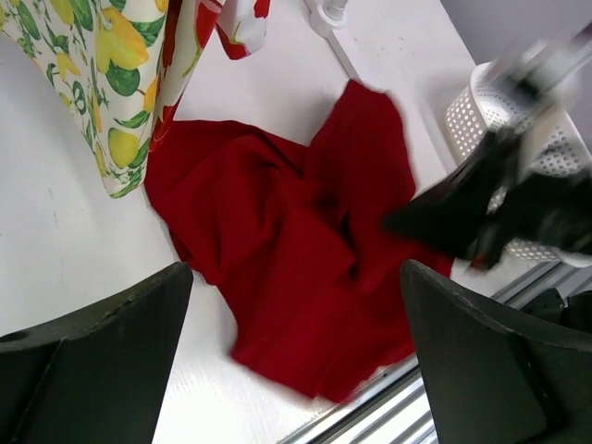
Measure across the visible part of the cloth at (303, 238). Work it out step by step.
Physical span: about 32.0 cm
Opposite edges: (265, 131), (357, 385)
Apparent span = sqrt((357 - 265)^2 + (385 - 131)^2) = 270 px
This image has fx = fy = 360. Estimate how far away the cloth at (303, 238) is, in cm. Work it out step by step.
Distance from the camera = focal length * physical span / apparent span = 360 * 32.0 / 270 = 42.7 cm
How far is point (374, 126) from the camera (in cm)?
39.0
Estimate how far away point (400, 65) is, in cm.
63.9
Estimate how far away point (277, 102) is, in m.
0.502
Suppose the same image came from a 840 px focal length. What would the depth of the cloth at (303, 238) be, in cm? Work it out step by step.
Distance from the camera = focal length * physical span / apparent span = 840 * 32.0 / 270 = 99.6 cm
